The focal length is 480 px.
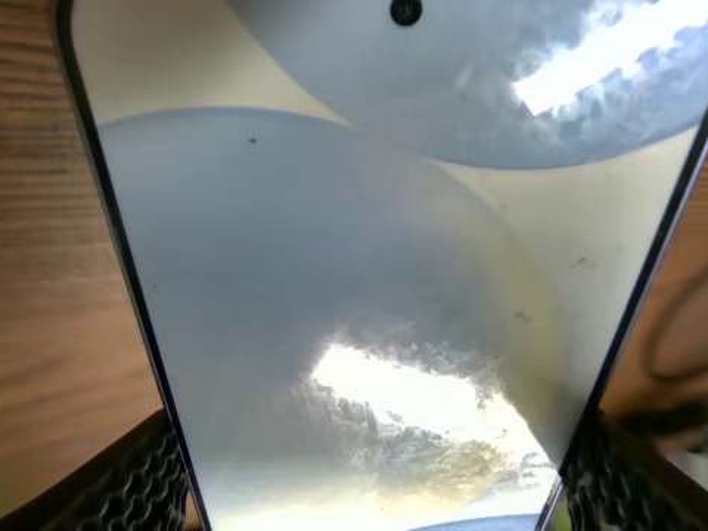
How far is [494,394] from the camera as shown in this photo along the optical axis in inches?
3.17

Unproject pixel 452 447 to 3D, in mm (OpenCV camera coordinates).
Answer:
(18, 33, 87)

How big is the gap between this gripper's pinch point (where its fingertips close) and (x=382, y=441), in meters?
0.01

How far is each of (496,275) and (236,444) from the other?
54 millimetres

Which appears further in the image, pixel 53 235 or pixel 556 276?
pixel 53 235

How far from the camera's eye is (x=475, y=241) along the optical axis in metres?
0.07

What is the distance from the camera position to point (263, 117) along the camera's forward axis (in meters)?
0.06

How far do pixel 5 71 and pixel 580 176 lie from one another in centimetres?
11.8

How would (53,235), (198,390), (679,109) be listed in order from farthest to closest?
(53,235)
(198,390)
(679,109)

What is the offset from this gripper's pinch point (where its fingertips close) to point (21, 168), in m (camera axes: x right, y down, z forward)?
(-0.084, -0.058, 0.025)

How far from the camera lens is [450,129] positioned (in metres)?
0.06

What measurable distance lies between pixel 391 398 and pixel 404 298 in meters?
0.02

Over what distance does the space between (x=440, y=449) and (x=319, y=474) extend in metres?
0.02

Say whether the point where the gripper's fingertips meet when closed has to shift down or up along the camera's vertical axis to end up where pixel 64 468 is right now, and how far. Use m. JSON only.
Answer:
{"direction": "down", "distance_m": 0.061}

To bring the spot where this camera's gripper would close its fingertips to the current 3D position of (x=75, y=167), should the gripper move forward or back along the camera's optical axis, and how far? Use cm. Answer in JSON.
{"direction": "forward", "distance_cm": 2.9}

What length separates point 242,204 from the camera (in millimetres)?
65

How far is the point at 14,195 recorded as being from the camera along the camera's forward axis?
0.12m

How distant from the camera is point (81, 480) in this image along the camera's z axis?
63mm

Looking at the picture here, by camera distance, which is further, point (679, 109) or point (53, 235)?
point (53, 235)

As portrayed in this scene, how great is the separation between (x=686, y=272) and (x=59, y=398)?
326 millimetres

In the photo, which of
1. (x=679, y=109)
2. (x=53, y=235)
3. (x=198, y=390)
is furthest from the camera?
(x=53, y=235)

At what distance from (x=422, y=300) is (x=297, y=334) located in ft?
0.07

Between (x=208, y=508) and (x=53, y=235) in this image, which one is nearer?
(x=208, y=508)

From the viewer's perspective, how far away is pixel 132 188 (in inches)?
2.51

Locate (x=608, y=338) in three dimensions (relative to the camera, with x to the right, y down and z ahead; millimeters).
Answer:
(40, 12, 75)

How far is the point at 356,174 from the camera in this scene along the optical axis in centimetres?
6.3

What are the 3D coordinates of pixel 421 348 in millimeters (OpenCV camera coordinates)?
(11, 13, 76)
